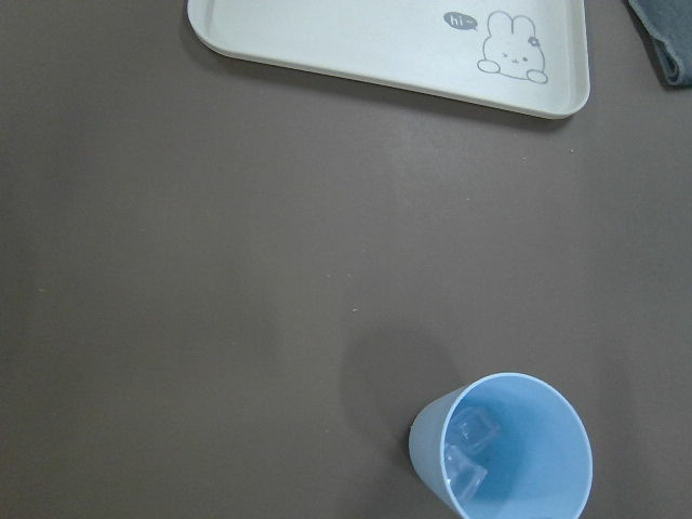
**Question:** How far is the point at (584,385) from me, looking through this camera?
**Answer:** 0.338 meters

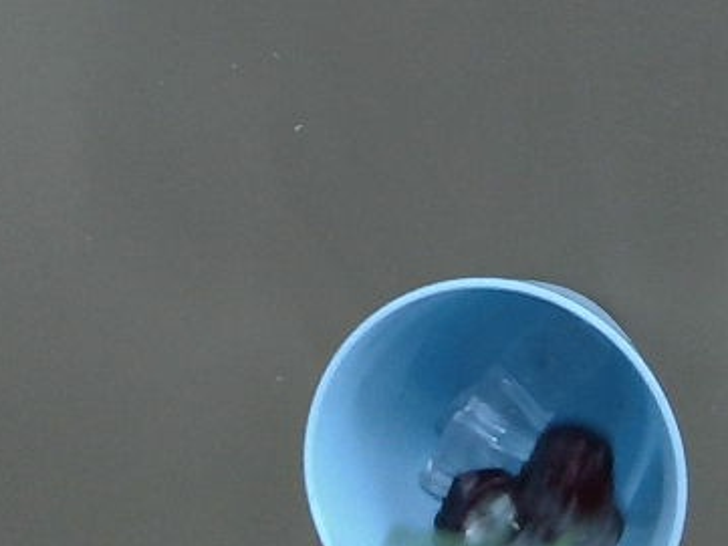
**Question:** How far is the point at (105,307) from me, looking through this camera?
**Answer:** 0.305 meters

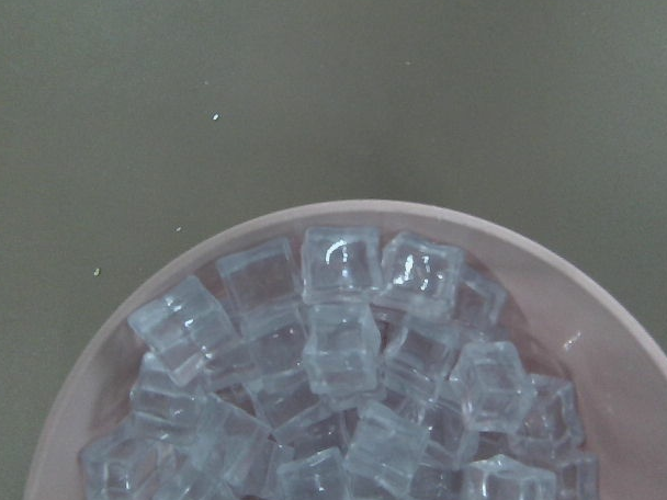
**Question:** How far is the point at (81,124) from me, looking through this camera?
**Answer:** 0.272 meters

